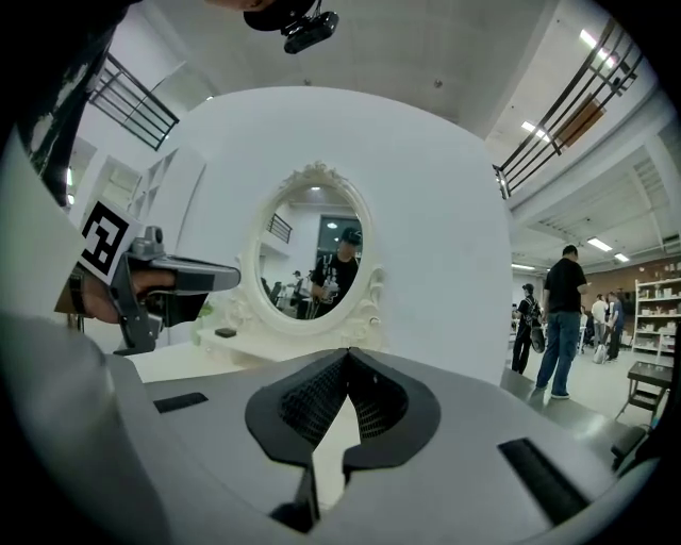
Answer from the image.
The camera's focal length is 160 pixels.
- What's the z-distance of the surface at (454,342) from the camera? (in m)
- 0.497 m.
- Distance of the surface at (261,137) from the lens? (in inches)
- 28.5 in.
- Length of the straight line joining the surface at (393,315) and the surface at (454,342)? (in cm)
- 26.4 cm.
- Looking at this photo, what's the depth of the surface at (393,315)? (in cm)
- 52.7 cm.
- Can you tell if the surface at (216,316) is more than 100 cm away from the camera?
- No.
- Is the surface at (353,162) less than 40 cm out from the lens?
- No.
